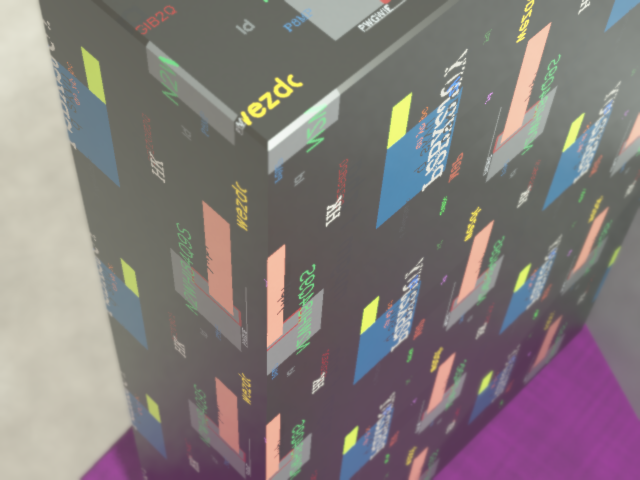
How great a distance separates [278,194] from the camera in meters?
0.198

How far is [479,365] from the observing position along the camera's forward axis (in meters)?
0.398

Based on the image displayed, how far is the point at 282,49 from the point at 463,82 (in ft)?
0.147

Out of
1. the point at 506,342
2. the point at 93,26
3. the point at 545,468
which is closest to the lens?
the point at 93,26

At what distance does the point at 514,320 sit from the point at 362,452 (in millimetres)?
70

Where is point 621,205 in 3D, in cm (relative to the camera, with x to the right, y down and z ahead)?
(9.4, -1.1, 40.1)

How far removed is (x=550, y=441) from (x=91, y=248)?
1.149 m

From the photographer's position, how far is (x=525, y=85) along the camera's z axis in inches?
9.99

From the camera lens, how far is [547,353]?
477mm

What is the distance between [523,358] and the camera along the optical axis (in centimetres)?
44.6

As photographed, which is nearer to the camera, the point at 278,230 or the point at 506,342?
the point at 278,230

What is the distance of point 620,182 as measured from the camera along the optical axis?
37.8cm

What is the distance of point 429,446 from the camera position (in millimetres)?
422

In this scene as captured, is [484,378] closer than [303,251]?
No

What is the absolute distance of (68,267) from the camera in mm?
1550

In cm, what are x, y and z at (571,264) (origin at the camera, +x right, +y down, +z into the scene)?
(7.9, 0.8, 40.3)

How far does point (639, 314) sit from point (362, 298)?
219 millimetres

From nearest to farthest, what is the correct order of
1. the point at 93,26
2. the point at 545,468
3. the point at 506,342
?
1. the point at 93,26
2. the point at 506,342
3. the point at 545,468

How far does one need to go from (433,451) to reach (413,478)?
1.3cm

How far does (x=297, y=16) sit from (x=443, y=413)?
0.229m

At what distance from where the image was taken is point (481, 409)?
450 millimetres

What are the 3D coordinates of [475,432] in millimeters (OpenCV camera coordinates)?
(57, 71, 471)

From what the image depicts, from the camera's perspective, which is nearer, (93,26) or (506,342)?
(93,26)
